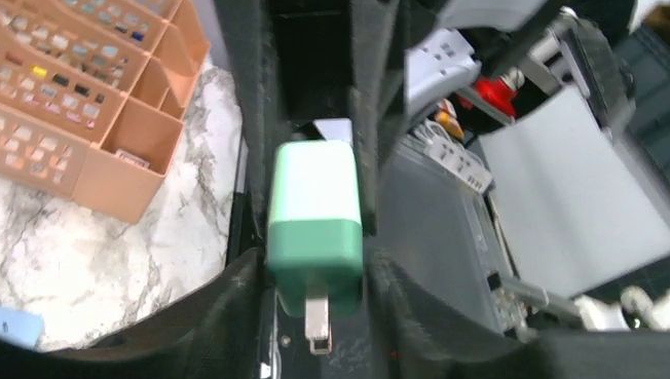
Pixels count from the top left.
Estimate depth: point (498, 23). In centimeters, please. About 44 centimeters
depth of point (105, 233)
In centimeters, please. About 45 centimeters
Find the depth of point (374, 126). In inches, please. About 6 inches
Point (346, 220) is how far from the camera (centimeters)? About 12 centimeters
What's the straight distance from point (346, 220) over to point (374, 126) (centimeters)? About 4 centimeters
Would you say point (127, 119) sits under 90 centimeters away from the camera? Yes
